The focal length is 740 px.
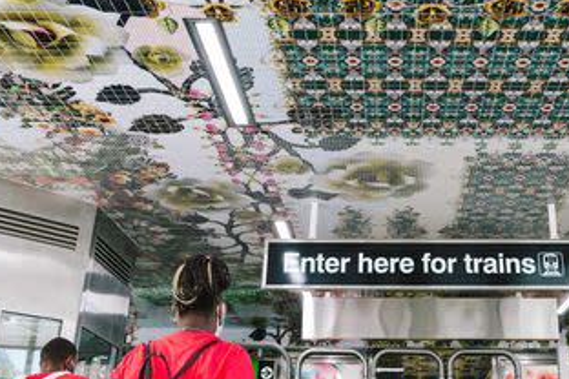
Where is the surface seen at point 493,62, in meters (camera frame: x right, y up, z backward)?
(1.23, 0.75, -4.23)

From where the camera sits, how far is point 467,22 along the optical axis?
12.7 feet

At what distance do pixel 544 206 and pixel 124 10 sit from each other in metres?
4.09

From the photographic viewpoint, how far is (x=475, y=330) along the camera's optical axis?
8040 millimetres

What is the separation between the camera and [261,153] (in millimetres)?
5715

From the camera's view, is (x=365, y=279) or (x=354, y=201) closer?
(x=365, y=279)

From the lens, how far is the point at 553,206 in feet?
20.6

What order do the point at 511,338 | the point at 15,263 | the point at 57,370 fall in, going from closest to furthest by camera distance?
the point at 57,370 < the point at 15,263 < the point at 511,338

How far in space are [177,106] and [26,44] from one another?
3.30ft

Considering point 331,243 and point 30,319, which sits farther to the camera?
point 30,319

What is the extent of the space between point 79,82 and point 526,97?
9.29ft

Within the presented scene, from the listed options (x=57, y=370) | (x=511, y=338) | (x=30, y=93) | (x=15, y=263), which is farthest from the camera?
(x=511, y=338)

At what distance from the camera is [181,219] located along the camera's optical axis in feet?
24.2

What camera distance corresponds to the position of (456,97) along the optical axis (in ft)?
15.2

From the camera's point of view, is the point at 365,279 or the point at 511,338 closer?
the point at 365,279

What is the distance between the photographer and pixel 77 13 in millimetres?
4143

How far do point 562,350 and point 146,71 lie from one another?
4582mm

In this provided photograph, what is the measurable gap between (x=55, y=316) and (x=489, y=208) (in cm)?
386

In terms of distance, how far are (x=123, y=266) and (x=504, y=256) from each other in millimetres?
4332

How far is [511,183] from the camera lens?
5943mm

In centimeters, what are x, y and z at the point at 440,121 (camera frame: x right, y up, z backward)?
(106, 47, -496)

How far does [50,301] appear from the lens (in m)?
6.67

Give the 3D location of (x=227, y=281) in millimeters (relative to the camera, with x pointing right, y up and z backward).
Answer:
(-160, -266, -2224)
